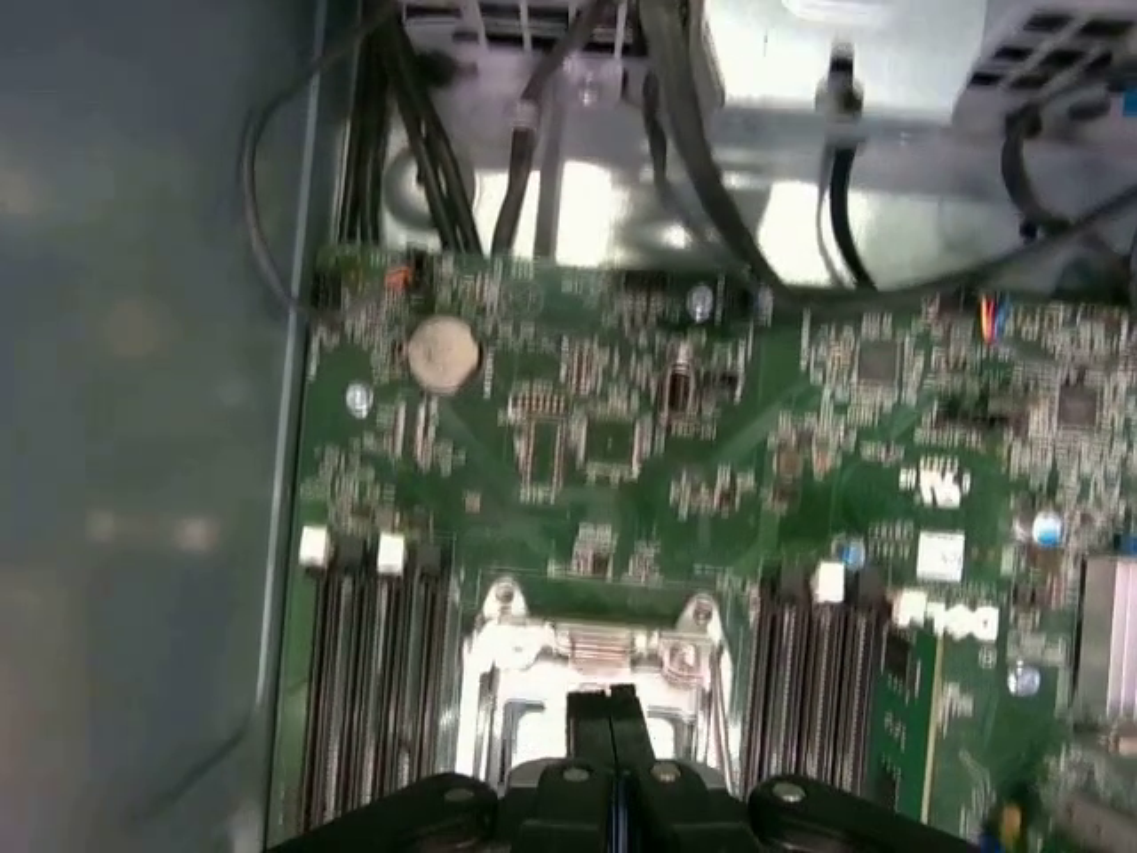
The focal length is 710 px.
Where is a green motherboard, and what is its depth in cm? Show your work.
Pixel: (814, 528)
Edges: (294, 542), (1077, 602)
Span in pixels = sqrt((1077 - 294)^2 + (602 - 542)^2) = 785 px
Real span ≈ 21.7 cm
Depth = focal length * real span / span in pixels = 710 * 21.7 / 785 = 19.6 cm
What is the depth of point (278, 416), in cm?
19.2
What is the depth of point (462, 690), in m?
0.198
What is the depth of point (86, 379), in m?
0.115
